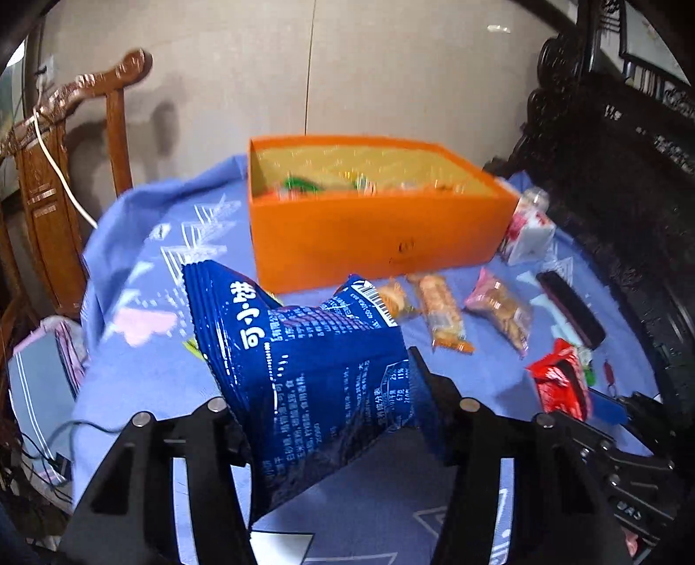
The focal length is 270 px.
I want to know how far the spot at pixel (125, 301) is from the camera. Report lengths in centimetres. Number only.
24.8

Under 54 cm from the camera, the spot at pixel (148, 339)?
Yes

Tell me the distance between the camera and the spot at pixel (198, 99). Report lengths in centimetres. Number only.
36.8

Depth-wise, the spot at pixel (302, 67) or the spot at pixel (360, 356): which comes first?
spot at pixel (360, 356)

